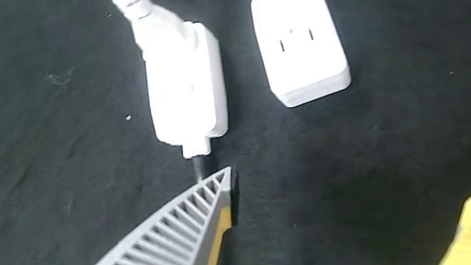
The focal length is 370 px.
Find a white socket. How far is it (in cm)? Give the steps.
Location: (299, 48)
Opposite edges: (260, 49), (333, 22)
Apparent size = sqrt((333 - 260)^2 + (49 - 22)^2) = 78 px
Physical size ≈ 3.1 cm
Depth = focal length * physical size / apparent size = 370 * 3.1 / 78 = 14.7 cm
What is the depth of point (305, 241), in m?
0.152
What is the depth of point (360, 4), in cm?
16.6
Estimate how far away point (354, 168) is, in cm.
15.2
